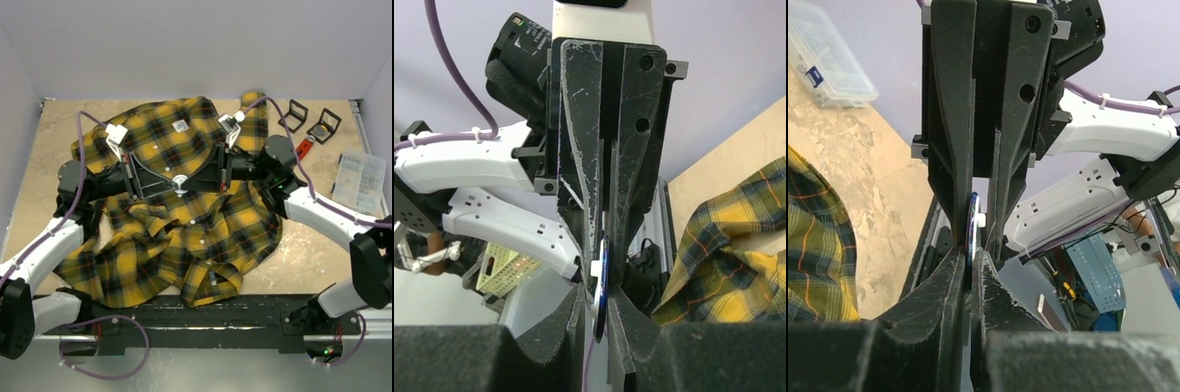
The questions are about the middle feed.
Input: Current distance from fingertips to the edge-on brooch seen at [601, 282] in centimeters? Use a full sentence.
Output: The gap from the gripper tips to the edge-on brooch seen at [601, 282] is around 0.7 cm.
